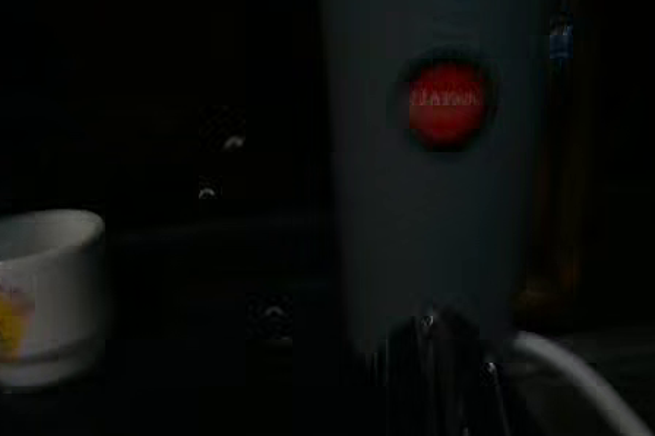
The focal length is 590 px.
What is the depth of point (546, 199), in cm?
38.8
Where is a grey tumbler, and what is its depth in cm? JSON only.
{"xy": [430, 91], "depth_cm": 27.6}
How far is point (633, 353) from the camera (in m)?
0.403
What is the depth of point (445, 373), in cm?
8.5
